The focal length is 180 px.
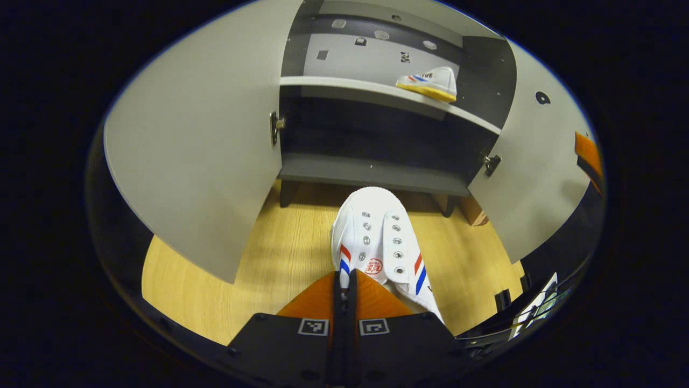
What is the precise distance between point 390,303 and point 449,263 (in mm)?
299

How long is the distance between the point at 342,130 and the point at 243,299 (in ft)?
1.433

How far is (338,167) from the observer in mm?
282

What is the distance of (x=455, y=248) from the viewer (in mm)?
313

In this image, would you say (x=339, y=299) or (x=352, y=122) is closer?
(x=339, y=299)

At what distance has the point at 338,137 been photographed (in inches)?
13.85

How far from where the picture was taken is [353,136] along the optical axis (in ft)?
1.194

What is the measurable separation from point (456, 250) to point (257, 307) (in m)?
0.412

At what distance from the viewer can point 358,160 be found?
302mm

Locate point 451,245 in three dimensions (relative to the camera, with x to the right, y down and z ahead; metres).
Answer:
(0.245, 0.128, 0.319)

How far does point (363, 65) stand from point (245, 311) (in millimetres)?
566

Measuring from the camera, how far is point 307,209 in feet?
1.144

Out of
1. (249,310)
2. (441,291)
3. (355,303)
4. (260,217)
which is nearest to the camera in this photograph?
(355,303)

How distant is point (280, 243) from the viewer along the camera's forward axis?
28.5cm

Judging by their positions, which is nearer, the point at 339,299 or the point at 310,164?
the point at 339,299

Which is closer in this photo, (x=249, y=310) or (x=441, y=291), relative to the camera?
(x=249, y=310)

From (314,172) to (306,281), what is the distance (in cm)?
20.3

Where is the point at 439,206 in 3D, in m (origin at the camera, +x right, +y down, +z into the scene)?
(0.251, 0.032, 0.402)

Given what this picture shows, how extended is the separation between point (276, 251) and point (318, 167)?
0.182m

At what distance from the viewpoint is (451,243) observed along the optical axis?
32.4 centimetres

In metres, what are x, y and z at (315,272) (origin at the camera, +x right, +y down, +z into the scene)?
(-0.047, 0.145, 0.257)

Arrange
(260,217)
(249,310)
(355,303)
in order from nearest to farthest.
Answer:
(355,303) → (249,310) → (260,217)

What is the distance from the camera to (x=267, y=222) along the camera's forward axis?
1.023 feet
